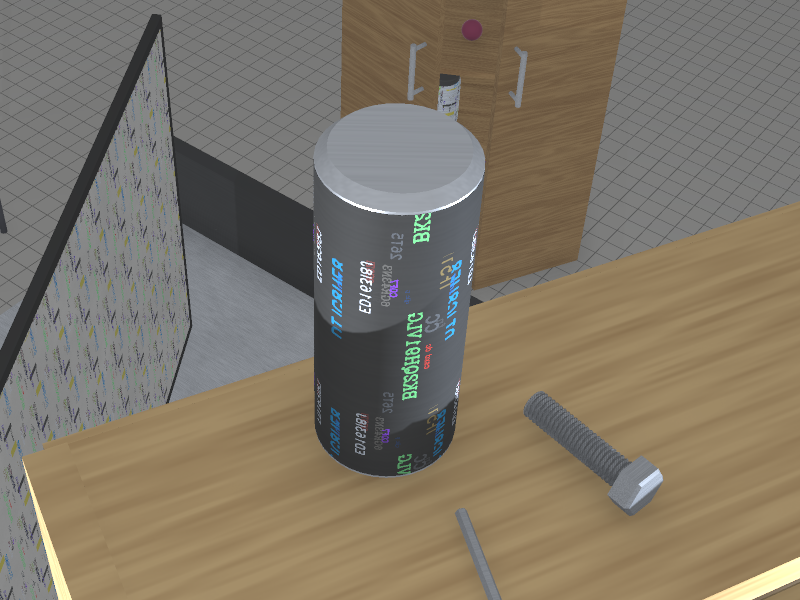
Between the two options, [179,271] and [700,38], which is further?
[700,38]

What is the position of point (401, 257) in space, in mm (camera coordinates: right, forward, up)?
(0, 386, 13)

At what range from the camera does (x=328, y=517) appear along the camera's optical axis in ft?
1.486

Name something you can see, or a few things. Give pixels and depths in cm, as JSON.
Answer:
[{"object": "can", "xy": [392, 284], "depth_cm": 39.4}]

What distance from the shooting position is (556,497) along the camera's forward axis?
464 millimetres

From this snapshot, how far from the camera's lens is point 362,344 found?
0.415 metres

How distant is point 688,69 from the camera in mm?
3345

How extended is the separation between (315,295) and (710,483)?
0.166 metres

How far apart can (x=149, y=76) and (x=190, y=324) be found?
333 mm

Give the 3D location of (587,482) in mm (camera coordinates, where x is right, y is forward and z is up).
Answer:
(69, 469, -67)

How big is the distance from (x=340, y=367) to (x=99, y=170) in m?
0.529

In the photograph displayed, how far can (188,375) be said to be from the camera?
4.624 ft

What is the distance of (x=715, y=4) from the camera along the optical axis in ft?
11.763

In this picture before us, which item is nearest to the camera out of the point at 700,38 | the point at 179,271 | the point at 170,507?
the point at 170,507

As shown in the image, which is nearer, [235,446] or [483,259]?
[235,446]

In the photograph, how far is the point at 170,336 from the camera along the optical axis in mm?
1195

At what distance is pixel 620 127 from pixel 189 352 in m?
1.946

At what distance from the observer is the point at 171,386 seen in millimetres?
1224
